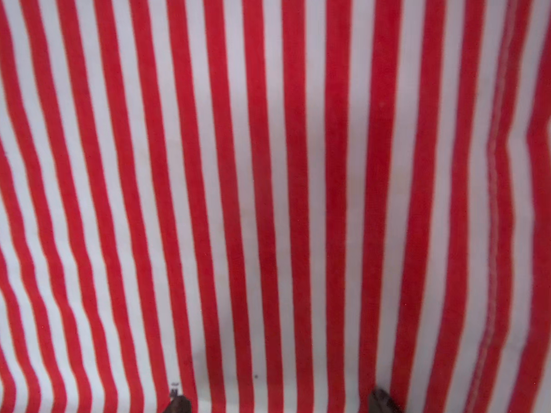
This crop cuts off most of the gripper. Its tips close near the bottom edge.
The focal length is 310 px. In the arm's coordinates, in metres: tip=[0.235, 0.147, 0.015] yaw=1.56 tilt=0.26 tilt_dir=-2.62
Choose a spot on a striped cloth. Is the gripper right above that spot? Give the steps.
Striped cloth: at (216, 189)
Where the gripper would land: (279, 394)
Gap right in the image: about -0.018 m
Gap up in the image: about 0.063 m
Image right, in the arm's axes = (cos(yaw), sin(yaw)) = (cos(1.56), sin(1.56)) = (0.011, 1.000)
Image up, in the arm's axes = (-sin(yaw), cos(yaw)) = (-1.000, 0.011)
Move = gap right * image right + gap up * image up = -0.018 * (0.011, 1.000) + 0.063 * (-1.000, 0.011) = (-0.063, -0.017) m
Goal = tip + move = (0.235, 0.147) + (-0.063, -0.017) = (0.172, 0.130) m
Distance to move = sqrt((-0.063)^2 + (-0.017)^2) = 0.065 m
Lined up (within 0.02 m)? 0.065 >= 0.02, so no
